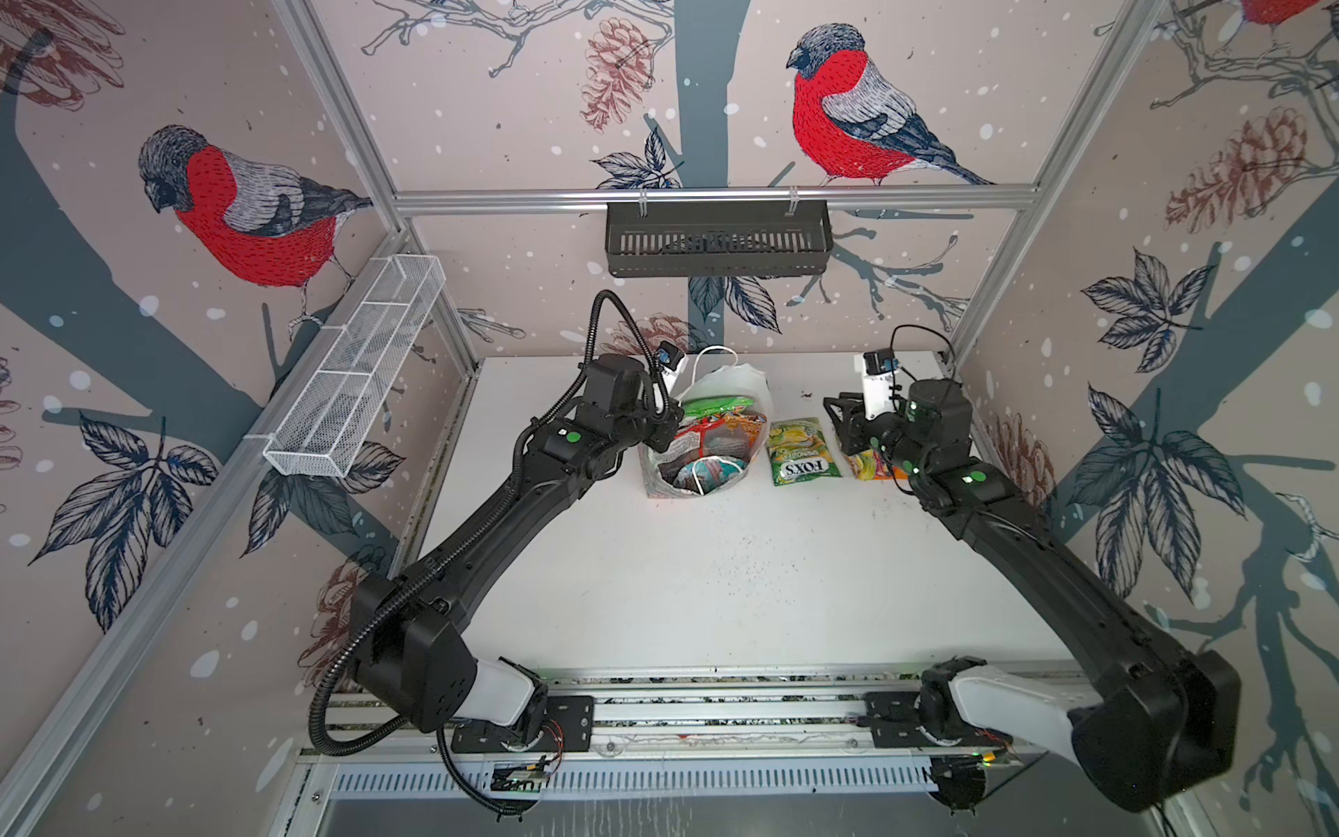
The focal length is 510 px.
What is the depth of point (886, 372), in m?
0.658
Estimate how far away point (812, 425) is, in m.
1.080
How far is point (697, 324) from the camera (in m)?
1.209
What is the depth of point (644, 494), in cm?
99.4
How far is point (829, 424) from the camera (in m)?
1.109
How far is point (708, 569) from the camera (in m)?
0.904
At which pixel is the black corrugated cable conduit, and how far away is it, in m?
(581, 373), 0.600 m
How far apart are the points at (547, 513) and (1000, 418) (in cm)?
100.3
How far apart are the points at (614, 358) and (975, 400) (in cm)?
94.5
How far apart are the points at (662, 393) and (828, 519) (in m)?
0.487
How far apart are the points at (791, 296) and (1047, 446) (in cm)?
58.3
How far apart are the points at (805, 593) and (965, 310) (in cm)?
75.4
